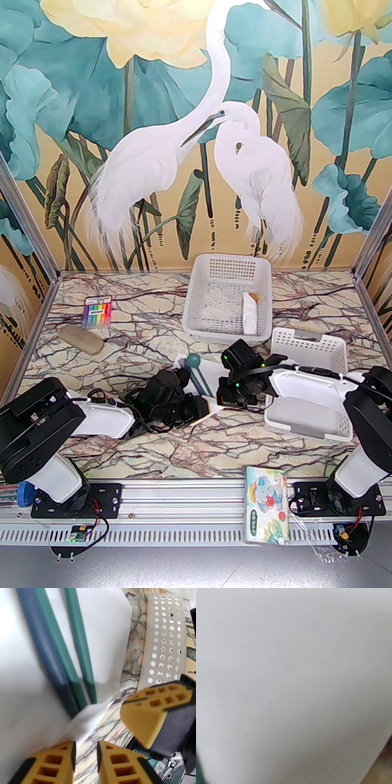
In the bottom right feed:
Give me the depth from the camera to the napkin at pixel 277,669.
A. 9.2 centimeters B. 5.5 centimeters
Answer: A
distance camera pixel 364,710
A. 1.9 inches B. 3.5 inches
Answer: B
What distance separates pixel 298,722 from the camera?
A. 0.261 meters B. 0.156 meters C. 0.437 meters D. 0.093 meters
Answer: D
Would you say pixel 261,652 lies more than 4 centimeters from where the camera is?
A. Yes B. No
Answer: A
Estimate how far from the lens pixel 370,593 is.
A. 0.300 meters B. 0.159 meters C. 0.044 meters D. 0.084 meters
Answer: D
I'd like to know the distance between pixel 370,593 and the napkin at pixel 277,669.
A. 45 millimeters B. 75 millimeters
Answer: A
